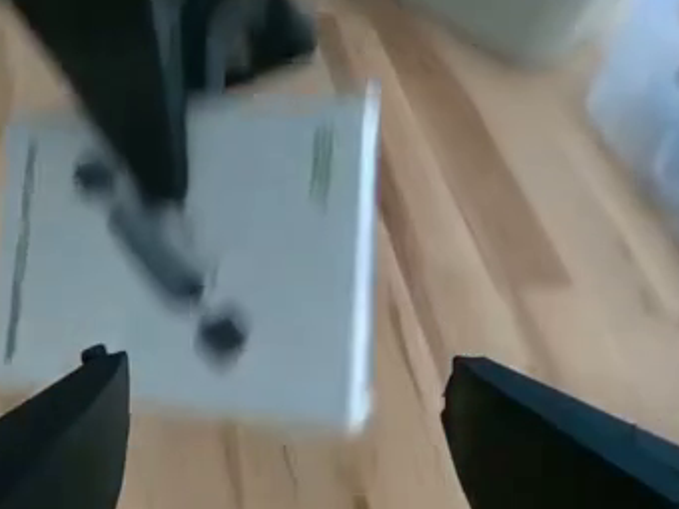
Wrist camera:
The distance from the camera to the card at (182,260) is 16.5 cm.
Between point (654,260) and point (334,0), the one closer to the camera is point (654,260).
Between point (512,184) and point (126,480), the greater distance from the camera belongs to point (512,184).
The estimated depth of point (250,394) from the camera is 15.6 cm.
